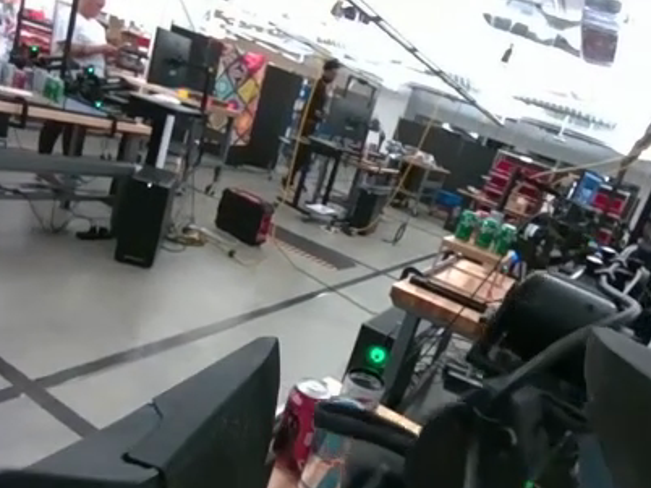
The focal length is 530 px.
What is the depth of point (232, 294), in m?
3.79
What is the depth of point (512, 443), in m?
0.26
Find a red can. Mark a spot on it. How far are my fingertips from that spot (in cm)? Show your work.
Where the fingertips would meet: at (417, 362), depth ≈ 11.0 cm
Red can: at (292, 445), depth ≈ 72.6 cm
Ahead = object depth - fingertip depth = 72.6 - 11.0 = 61.6 cm
Right of the fingertips ≈ -11.7 cm
Down from the fingertips ≈ 22.3 cm
Distance = √(ahead² + right² + down²) = √(61.6² + (-11.7)² + 22.3²) = 66.5 cm
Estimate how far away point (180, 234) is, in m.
4.46
